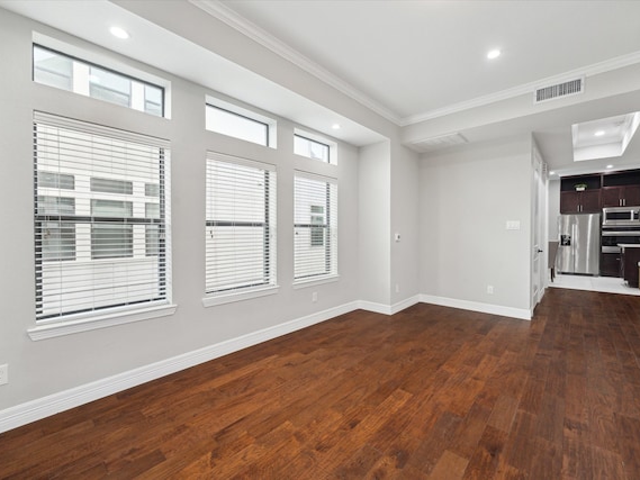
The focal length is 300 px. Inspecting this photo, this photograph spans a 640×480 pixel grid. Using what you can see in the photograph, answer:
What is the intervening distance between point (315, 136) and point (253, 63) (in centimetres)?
166

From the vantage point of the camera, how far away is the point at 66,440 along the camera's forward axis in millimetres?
1873

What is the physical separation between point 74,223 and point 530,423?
346cm

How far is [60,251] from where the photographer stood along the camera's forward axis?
219 centimetres

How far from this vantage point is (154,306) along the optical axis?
2.63m

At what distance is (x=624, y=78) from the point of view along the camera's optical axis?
2.91 m

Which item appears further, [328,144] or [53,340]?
[328,144]

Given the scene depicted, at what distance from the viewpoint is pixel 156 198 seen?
2.69 m

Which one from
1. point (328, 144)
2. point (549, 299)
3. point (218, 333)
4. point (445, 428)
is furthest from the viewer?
point (549, 299)

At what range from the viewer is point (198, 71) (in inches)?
104

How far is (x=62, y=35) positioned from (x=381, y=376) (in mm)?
3583

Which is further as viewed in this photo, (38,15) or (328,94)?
(328,94)

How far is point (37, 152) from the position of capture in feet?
6.95

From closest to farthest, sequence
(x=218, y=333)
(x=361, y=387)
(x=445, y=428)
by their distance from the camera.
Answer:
(x=445, y=428), (x=361, y=387), (x=218, y=333)

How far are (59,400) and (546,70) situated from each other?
5300 mm

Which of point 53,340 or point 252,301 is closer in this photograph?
point 53,340

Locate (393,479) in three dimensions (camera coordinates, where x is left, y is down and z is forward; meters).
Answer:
(-0.37, 1.22, 1.51)

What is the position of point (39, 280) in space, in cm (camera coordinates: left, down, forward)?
(193, 28, 212)

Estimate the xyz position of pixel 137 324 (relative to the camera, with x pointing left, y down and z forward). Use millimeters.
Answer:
(1511, 699, 2530)

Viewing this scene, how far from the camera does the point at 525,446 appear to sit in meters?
1.72

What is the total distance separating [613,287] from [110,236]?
30.2ft

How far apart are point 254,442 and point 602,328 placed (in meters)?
4.50

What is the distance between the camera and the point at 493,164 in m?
4.49
